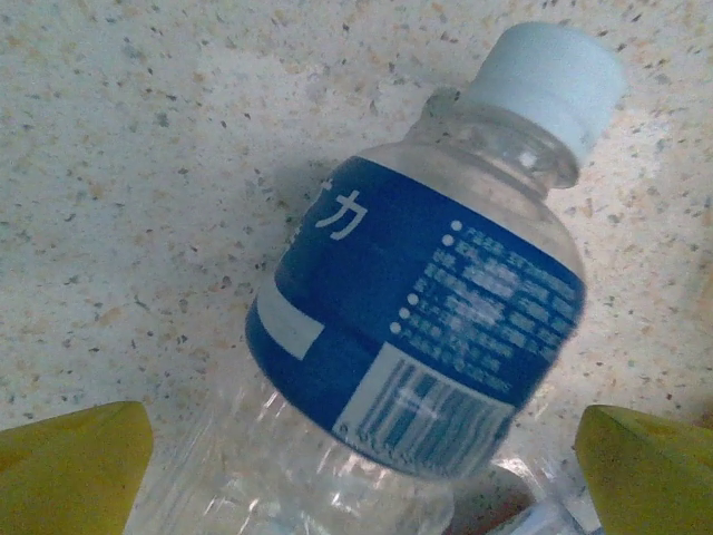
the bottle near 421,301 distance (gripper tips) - 3.7 centimetres
